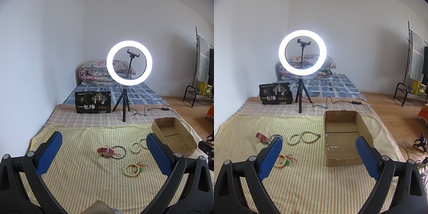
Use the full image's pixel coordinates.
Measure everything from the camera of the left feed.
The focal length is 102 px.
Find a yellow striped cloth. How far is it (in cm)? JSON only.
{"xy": [78, 173], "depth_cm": 29.7}
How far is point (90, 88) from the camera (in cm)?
119.4
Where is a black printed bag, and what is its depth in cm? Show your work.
Location: (93, 102)
Opposite edges: (75, 102), (111, 102)
Apparent span = 111 − 75 = 36 px
Actual span ≈ 23.6 cm
Depth = focal length × actual span / apparent span = 102 × 23.6 / 36 = 66.9 cm
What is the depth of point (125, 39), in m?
1.458
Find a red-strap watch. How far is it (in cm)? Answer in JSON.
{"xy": [106, 151], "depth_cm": 34.1}
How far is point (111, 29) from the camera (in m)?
1.383
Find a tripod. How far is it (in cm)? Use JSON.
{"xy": [126, 102], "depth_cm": 60.4}
